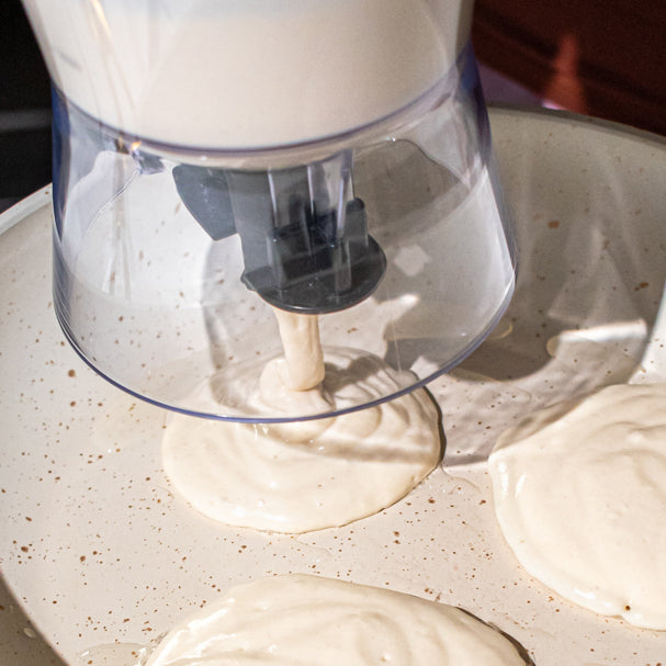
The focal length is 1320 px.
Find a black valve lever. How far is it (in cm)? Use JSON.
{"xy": [288, 233], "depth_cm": 29.9}
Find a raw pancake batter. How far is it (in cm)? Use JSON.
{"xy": [309, 448], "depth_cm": 37.8}
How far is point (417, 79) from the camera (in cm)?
27.8
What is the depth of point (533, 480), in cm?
36.8
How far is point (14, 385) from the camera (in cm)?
40.0
